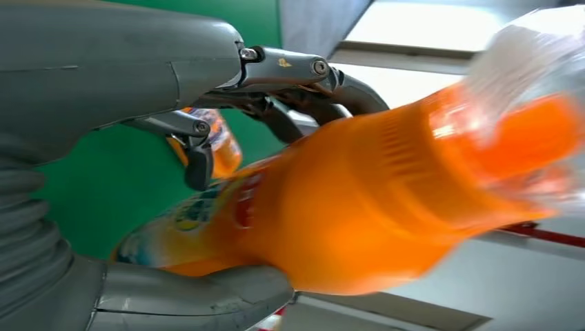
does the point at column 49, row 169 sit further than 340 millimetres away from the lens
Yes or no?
No.
